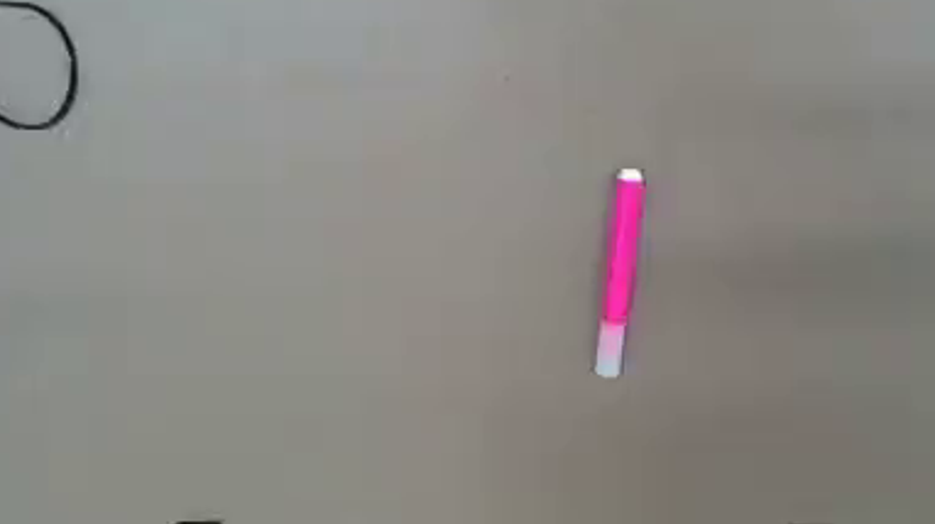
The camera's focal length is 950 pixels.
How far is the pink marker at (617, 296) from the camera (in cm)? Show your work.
Real size: about 13.5 cm
Endpoints: (607, 378), (633, 169)
Apparent size = sqrt((633 - 607)^2 + (378 - 169)^2) = 211 px
Distance from the camera = focal length * real size / apparent size = 950 * 13.5 / 211 = 60.8 cm
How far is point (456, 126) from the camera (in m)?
0.588
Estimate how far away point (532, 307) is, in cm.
61.0
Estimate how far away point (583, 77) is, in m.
0.582
